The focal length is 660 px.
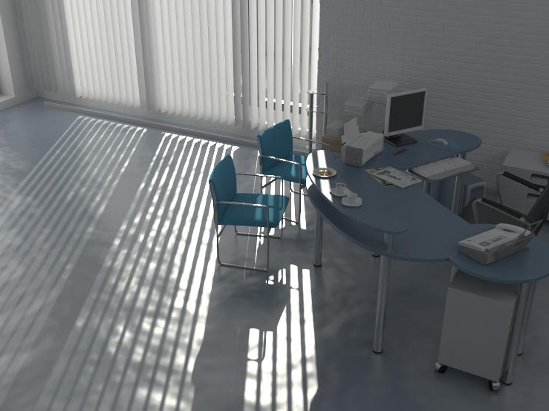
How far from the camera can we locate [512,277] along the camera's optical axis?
137 inches

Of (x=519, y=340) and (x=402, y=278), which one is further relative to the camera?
(x=402, y=278)

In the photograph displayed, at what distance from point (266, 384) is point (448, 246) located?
1.32 meters

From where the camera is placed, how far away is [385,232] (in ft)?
12.0

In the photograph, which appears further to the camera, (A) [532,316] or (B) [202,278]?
(B) [202,278]

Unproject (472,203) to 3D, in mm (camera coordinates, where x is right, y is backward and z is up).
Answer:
(1354, -4508, 13)

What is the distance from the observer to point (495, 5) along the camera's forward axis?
550 centimetres

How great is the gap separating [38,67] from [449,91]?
5209 mm

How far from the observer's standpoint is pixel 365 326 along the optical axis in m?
4.34

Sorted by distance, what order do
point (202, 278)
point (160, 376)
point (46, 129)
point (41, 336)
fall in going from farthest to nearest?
point (46, 129)
point (202, 278)
point (41, 336)
point (160, 376)

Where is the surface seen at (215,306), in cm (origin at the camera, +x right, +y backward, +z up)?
(-41, -453, -70)

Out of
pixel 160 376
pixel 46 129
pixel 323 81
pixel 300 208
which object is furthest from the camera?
pixel 46 129

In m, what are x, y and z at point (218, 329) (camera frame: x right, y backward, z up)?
(-0.36, -4.31, -0.81)

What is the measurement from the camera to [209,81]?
289 inches

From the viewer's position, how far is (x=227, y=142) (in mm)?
7285

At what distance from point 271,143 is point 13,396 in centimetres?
291

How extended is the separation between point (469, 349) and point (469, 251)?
1.90 feet

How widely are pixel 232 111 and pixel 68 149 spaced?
1.82m

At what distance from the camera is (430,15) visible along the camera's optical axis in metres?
5.78

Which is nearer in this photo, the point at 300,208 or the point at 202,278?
the point at 202,278

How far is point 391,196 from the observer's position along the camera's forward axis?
434 centimetres

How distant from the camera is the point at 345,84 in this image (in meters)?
6.41

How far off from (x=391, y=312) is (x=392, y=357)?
463mm
